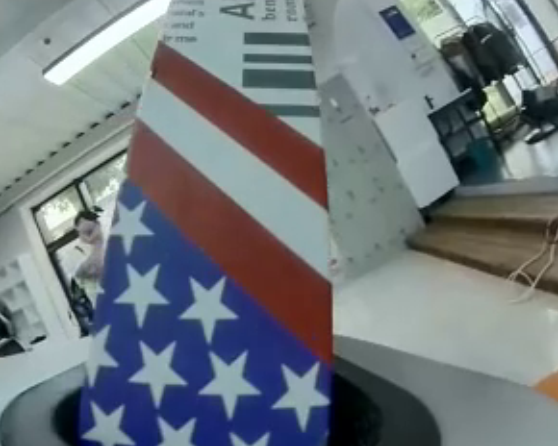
The surface at (406, 250) is at a depth of 2.9 m.
Looking through the camera, the surface at (355, 245) is about 3.0 m away.
The surface at (443, 235) appears at a camera distance of 2.5 m.
